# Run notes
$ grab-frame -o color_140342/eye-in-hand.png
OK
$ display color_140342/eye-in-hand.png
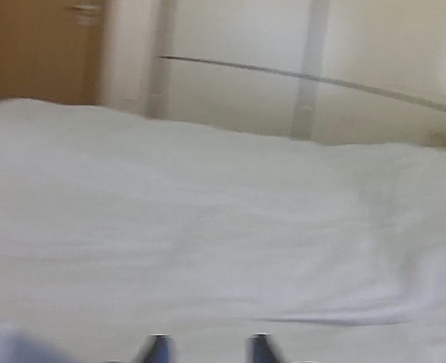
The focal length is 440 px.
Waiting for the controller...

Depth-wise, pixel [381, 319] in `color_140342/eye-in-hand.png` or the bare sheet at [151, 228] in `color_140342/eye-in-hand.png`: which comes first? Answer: pixel [381, 319] in `color_140342/eye-in-hand.png`
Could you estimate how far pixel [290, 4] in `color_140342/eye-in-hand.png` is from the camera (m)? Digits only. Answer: 1.67
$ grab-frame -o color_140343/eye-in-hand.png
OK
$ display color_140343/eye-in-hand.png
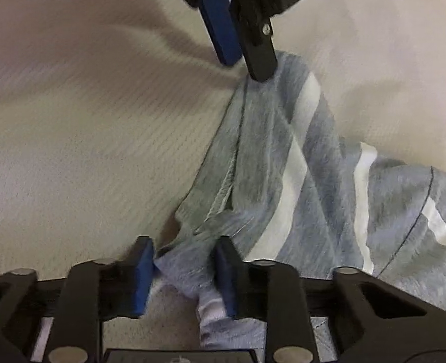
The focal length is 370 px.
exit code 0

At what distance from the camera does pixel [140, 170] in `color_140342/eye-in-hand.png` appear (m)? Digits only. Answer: 0.78
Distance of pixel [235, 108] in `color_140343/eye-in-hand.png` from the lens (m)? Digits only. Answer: 0.19
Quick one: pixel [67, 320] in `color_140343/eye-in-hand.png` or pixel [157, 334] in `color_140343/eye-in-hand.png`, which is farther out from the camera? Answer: pixel [157, 334] in `color_140343/eye-in-hand.png`
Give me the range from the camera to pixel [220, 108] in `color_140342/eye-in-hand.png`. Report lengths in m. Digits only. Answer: 1.83
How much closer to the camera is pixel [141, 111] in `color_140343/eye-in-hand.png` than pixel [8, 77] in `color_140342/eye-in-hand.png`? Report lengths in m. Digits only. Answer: 1.71
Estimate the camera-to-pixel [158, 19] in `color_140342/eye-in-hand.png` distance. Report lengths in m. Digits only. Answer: 1.75
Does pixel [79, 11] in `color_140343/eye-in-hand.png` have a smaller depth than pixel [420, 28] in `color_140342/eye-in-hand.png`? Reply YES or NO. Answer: YES
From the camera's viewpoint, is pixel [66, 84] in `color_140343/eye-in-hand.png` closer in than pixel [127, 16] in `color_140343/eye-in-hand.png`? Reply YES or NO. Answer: YES
